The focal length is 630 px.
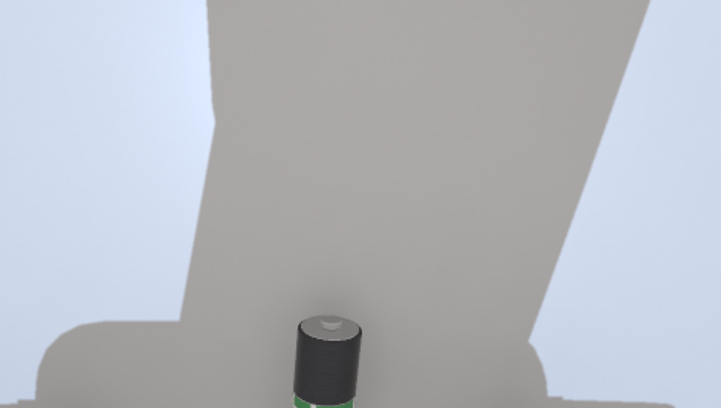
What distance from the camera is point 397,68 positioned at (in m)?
0.099

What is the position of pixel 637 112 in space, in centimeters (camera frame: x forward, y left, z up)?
(10.1, -4.4, 1.4)

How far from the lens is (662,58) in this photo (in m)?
0.099

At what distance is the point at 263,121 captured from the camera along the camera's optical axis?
0.100 meters

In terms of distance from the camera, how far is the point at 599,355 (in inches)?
4.32

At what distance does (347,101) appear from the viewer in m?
0.100

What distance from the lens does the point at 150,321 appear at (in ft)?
0.351

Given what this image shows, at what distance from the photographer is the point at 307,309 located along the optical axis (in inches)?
4.21

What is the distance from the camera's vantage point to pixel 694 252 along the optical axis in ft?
0.348

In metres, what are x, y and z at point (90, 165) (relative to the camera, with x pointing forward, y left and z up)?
(0.101, 0.042, 0.006)

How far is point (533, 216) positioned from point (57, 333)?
0.082 m

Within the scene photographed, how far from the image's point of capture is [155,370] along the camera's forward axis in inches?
4.29

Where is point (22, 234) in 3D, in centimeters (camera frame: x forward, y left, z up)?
(10.3, 5.4, -0.5)
